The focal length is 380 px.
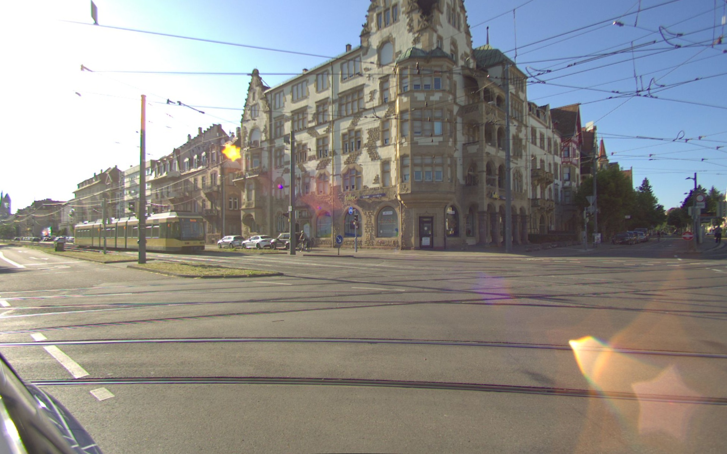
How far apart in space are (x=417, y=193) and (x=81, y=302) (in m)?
24.9

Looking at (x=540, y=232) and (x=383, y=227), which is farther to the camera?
(x=540, y=232)

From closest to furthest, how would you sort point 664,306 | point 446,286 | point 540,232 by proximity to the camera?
1. point 664,306
2. point 446,286
3. point 540,232

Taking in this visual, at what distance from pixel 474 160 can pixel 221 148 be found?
37216 mm

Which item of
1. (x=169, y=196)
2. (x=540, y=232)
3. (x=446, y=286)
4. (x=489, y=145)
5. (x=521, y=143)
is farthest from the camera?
(x=169, y=196)

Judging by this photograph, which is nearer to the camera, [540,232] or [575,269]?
[575,269]

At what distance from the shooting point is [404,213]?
1247 inches

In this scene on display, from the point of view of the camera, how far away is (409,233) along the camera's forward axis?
31365mm

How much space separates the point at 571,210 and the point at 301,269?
56112 mm

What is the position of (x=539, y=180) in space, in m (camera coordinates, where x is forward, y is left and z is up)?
(48.87, -23.47, 5.72)

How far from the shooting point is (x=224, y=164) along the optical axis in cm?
5437

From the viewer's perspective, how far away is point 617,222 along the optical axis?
5724cm

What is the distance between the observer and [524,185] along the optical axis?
39.9 m

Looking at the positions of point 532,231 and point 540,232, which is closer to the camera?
point 540,232

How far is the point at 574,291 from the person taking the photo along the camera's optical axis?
8.64 meters

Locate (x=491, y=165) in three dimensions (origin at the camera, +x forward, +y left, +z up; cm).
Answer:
(3779, -1335, 585)

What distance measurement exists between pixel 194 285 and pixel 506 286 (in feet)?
27.0

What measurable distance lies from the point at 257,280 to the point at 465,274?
22.1ft

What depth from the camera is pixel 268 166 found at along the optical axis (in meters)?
45.4

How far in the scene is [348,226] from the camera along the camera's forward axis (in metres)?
37.3

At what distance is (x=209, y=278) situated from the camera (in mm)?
11990

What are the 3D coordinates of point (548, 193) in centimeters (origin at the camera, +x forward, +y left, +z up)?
(5241, -2645, 439)

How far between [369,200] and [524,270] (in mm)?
22110
